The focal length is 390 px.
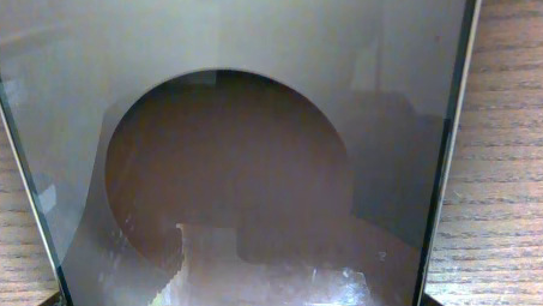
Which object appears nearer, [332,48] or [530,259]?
[332,48]

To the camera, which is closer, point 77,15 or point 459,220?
point 77,15

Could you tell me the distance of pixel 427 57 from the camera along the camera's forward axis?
0.067 m

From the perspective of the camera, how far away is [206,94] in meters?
0.067

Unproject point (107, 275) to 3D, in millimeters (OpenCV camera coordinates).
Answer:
(-35, 26, 80)

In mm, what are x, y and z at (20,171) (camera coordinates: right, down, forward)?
(-51, 4, 77)

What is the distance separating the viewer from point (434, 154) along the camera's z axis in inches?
2.91

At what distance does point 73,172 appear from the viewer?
2.82 inches

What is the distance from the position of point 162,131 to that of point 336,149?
0.104 ft

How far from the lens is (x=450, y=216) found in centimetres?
8.4

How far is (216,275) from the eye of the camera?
0.081 meters

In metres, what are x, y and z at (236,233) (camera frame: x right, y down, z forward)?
(-0.007, 0.016, 0.077)

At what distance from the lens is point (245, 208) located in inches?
2.98

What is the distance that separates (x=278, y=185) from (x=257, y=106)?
0.63 inches

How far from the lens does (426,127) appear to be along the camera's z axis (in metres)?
0.072

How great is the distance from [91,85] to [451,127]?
0.065 m

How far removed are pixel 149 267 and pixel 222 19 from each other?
5.1 cm

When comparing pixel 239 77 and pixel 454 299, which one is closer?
pixel 239 77

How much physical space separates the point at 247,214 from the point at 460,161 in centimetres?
4.4

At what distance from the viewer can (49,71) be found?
0.065 meters
